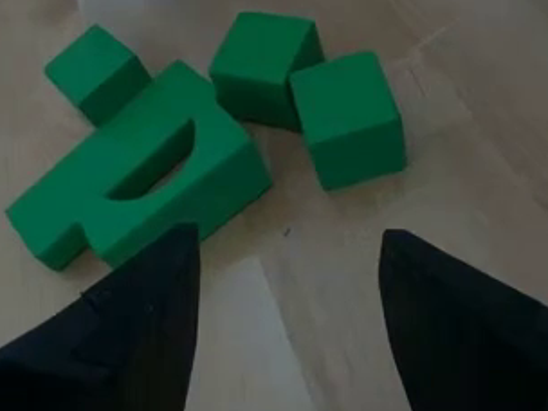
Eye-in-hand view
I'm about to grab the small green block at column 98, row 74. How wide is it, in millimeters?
Something like 30 millimeters.
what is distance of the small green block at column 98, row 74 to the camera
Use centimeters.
About 22 centimeters.
